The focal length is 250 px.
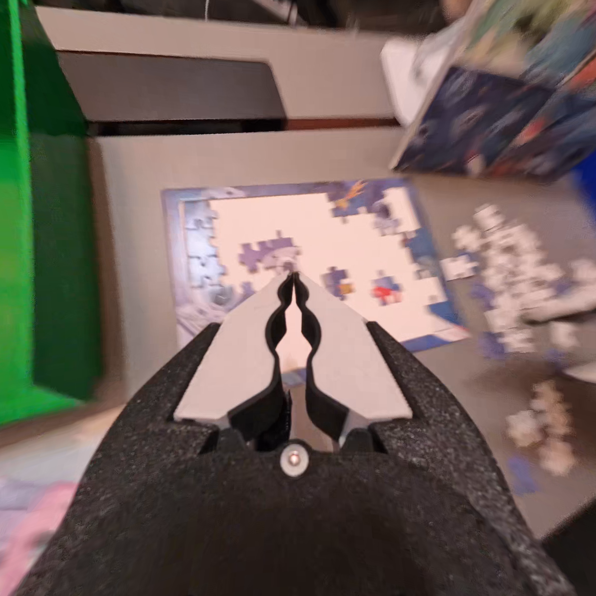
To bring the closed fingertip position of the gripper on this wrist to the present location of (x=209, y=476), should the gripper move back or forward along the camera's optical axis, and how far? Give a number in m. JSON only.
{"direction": "back", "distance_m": 0.104}

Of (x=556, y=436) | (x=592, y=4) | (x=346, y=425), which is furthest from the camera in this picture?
(x=556, y=436)

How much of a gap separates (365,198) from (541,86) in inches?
8.25

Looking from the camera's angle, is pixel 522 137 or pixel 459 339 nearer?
pixel 459 339

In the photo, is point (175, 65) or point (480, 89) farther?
point (175, 65)

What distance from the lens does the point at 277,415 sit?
7.8 centimetres

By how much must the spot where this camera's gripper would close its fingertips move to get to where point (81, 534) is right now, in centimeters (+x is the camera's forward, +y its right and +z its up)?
(-10.8, -3.9, -5.7)

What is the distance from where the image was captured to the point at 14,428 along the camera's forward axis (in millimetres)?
177

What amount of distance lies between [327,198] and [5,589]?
0.392 m

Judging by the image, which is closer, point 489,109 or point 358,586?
point 358,586

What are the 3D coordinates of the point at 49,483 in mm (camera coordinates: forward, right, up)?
(172, -171, -128)

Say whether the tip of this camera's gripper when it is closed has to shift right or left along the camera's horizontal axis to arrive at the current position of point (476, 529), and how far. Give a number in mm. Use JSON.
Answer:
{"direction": "right", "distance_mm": 30}

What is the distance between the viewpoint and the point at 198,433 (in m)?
0.060

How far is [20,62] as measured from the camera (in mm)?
145

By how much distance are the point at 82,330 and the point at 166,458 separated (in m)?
0.159

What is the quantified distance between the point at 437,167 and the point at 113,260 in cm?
39.5

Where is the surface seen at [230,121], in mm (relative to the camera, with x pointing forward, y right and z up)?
(294, -79, 208)

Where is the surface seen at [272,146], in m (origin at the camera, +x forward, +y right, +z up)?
(0.296, -0.030, 0.179)

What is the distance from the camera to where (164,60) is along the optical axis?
293 millimetres

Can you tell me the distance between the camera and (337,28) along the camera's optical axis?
4.703 ft

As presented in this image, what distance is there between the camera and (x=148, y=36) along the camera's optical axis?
11.69 inches

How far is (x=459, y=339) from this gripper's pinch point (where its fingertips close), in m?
0.235

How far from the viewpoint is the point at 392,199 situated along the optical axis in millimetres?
316

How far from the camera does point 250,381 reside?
72mm

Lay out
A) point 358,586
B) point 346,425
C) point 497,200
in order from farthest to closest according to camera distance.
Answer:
point 497,200, point 346,425, point 358,586

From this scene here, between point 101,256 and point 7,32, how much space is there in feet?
0.576

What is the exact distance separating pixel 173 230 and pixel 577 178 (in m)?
0.619
